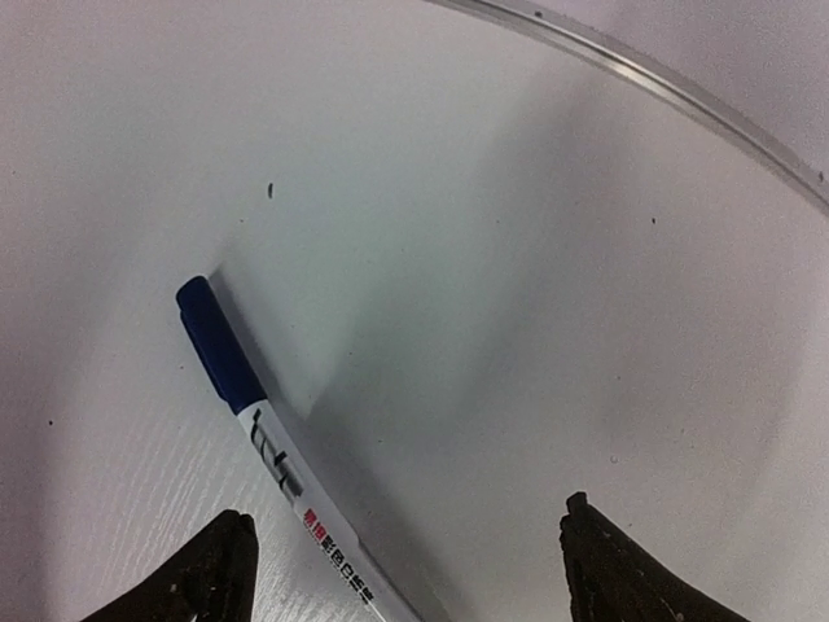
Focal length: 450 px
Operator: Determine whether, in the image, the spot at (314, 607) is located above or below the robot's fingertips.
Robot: below
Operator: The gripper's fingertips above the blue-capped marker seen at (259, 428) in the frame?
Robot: no
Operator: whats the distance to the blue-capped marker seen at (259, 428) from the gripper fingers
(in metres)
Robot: 0.050 metres
